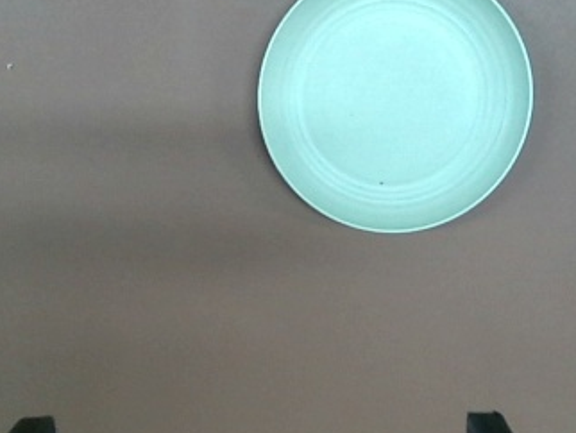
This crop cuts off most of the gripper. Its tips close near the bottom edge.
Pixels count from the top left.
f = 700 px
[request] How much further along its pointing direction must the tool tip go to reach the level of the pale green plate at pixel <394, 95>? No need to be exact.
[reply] 43 cm more.
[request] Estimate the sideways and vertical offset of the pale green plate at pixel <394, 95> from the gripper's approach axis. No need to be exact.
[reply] The gripper should go 9 cm to the right and 8 cm up.
